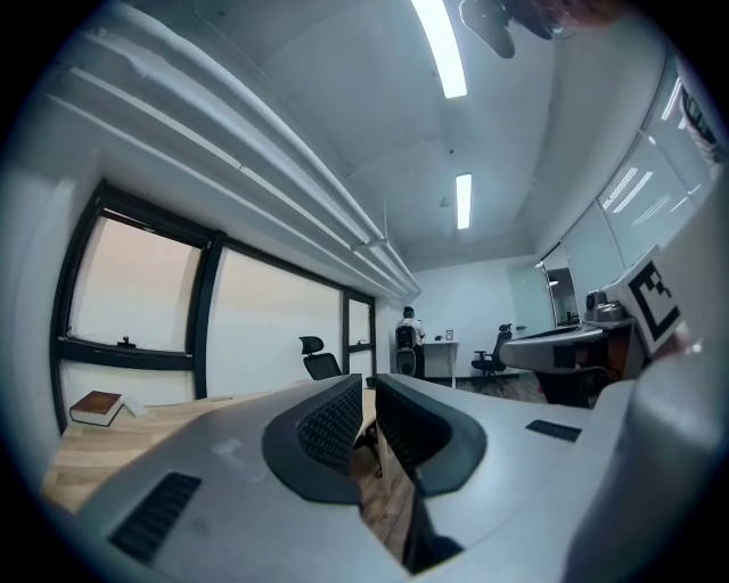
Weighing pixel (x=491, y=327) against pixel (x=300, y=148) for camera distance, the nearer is pixel (x=300, y=148).
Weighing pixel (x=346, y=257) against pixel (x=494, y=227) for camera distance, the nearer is pixel (x=346, y=257).
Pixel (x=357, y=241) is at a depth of 5.3 feet.
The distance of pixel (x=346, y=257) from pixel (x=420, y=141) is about 5.3 feet.
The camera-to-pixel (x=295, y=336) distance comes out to 5.1 feet.
